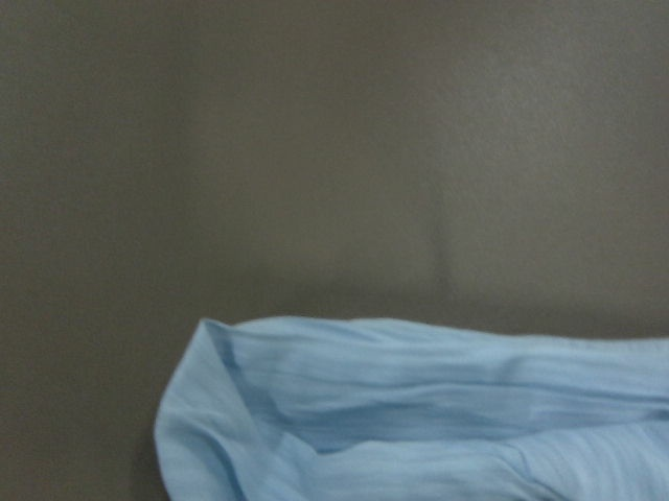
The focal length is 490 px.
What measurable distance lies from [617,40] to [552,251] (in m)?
0.09

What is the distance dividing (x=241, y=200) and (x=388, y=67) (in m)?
0.07

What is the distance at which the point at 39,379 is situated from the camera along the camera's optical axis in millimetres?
161

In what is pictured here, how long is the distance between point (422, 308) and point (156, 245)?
0.10 meters

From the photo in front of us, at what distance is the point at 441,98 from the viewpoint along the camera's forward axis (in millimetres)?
184

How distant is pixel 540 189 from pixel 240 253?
11.2cm

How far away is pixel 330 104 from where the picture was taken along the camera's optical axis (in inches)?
7.12

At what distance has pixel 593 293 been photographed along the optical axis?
6.88 inches

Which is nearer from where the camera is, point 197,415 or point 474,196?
point 197,415

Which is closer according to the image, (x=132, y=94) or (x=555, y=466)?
(x=555, y=466)

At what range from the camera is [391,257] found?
6.83 inches

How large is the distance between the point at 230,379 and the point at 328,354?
0.03 m

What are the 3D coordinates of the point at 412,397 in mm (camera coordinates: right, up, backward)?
(25, -47, -160)

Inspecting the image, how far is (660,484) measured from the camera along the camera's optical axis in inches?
6.22

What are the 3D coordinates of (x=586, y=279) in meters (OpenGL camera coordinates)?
(0.091, -0.009, -0.176)

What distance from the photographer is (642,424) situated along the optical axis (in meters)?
0.16

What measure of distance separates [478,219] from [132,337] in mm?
128

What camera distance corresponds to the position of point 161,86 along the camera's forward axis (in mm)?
179

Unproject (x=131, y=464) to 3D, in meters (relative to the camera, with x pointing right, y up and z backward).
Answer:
(-0.066, -0.069, -0.158)

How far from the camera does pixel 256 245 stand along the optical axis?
17.1 centimetres
